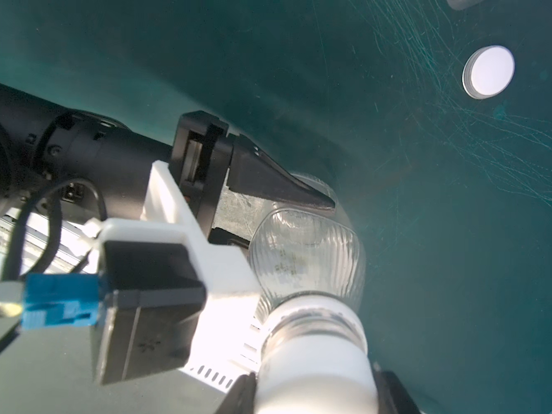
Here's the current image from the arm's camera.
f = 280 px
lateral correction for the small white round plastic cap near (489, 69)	right
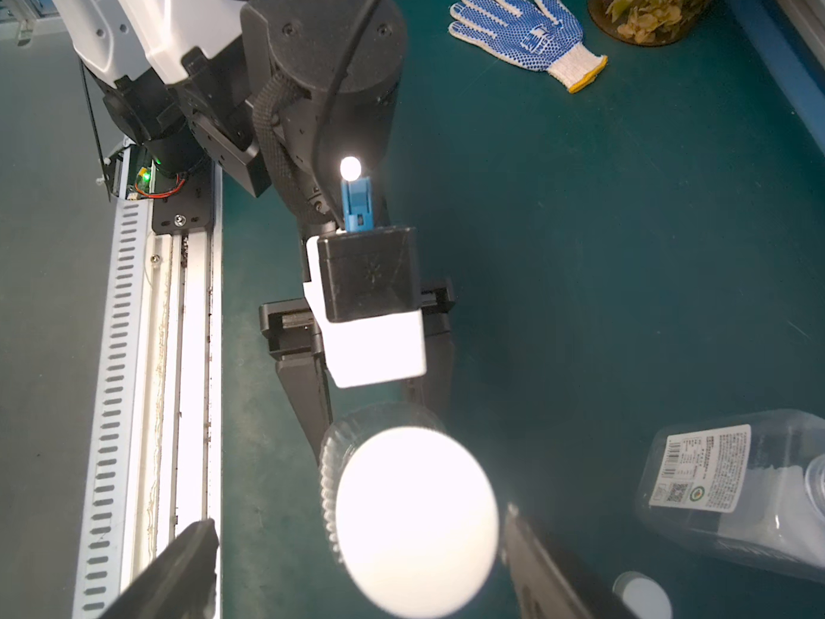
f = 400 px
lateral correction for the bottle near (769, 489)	right
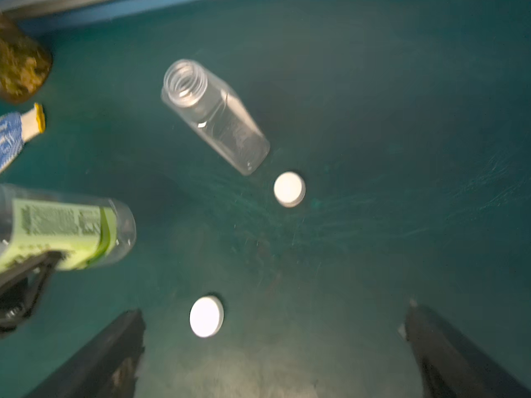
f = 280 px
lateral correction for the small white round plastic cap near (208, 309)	left
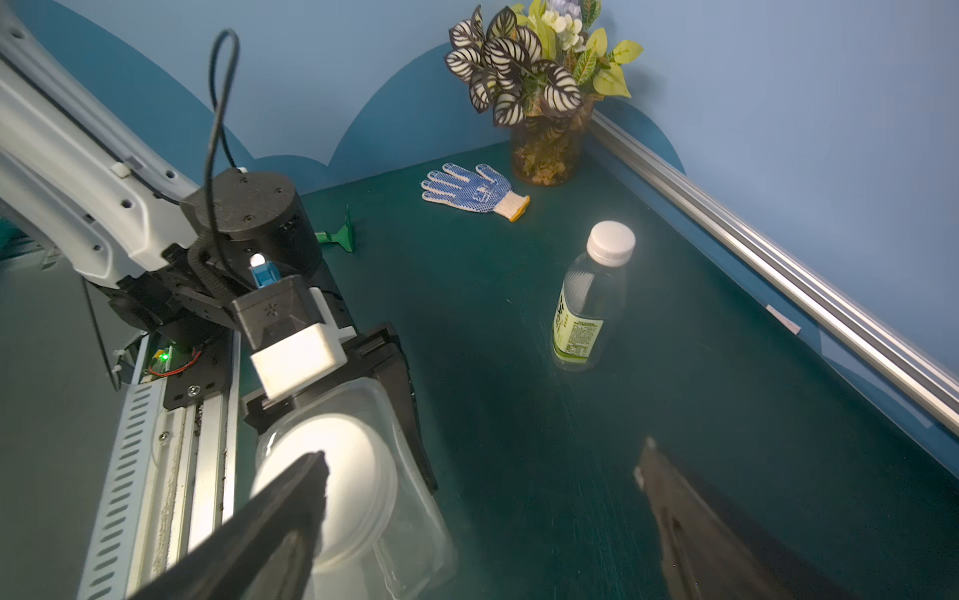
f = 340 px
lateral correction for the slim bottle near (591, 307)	right
